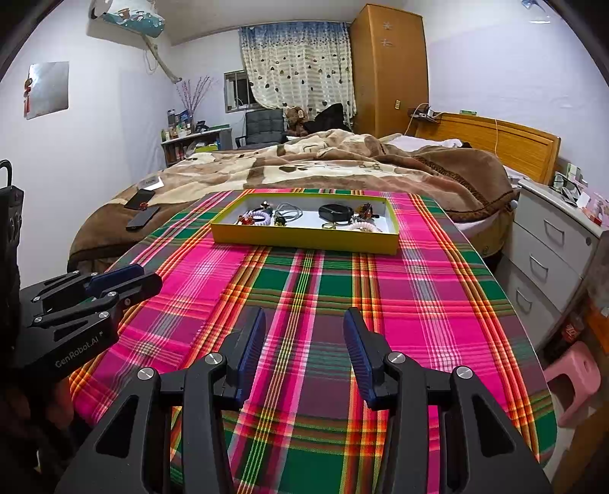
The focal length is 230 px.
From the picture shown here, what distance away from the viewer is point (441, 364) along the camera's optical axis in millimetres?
162

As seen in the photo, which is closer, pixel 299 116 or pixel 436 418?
pixel 436 418

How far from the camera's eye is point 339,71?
210.6cm

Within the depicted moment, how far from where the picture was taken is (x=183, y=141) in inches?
87.14

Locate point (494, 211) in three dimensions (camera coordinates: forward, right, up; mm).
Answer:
(613, 679, 153)

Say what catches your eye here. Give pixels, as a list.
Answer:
- bed (343, 167)

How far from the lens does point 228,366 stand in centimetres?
7.4

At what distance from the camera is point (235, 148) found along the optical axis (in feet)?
8.131

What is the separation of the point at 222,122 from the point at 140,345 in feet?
9.566

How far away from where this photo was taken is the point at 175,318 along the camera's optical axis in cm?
22.2

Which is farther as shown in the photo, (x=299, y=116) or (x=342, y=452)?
(x=299, y=116)

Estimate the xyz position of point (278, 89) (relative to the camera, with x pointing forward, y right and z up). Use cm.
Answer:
(222.0, -28.9, 193.4)

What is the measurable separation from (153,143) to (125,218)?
6.263 feet

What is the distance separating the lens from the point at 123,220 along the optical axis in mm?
606

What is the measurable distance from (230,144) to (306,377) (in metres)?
2.777

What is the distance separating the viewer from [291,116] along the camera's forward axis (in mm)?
2312

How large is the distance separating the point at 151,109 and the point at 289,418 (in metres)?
2.790

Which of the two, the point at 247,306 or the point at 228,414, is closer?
the point at 228,414
